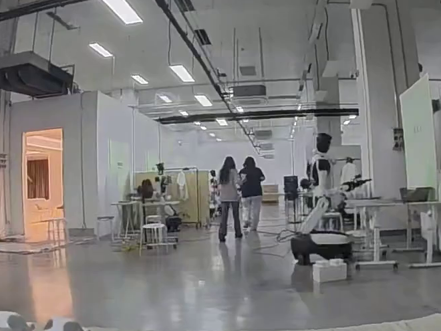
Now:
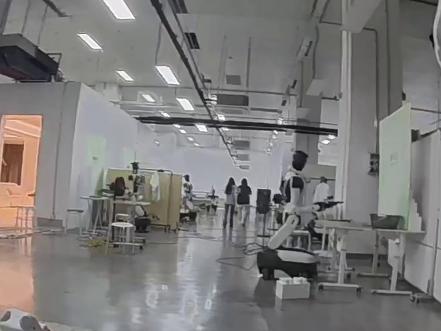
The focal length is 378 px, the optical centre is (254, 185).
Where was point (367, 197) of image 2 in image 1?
[394, 172]
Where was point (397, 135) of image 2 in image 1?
[419, 107]
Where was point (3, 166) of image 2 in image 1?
[29, 183]
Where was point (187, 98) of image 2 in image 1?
[204, 95]
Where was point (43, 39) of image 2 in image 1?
[54, 54]
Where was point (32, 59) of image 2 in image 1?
[46, 74]
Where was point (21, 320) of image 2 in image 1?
[64, 327]
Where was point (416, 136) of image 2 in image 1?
[437, 106]
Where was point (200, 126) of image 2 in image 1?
[220, 120]
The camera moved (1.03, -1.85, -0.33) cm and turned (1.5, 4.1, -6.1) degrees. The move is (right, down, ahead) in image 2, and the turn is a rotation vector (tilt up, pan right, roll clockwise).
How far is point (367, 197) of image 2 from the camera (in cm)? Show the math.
Same point in image 1: (394, 172)
Lens distortion: too large to triangulate
Depth ≈ 582.9 cm
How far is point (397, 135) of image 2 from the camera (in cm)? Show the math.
Same point in image 1: (419, 107)
Lens distortion: too large to triangulate
Depth ≈ 437.4 cm
